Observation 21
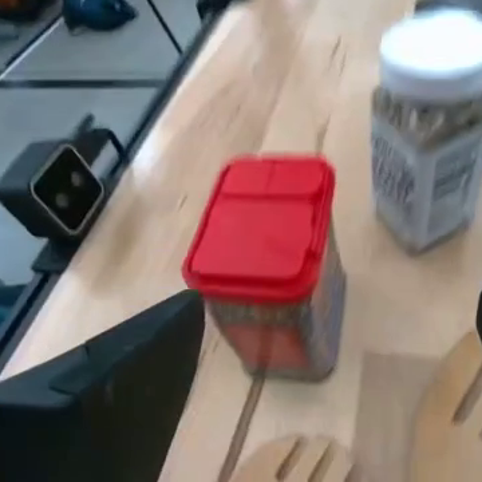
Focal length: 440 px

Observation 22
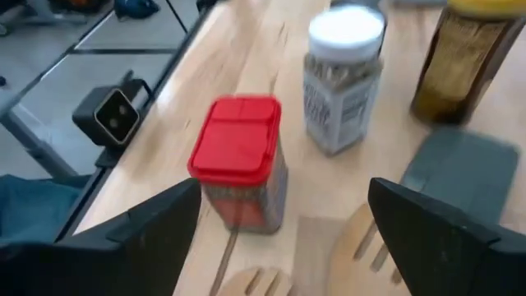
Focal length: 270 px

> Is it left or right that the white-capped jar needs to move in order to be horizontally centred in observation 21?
left
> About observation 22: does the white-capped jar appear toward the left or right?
right
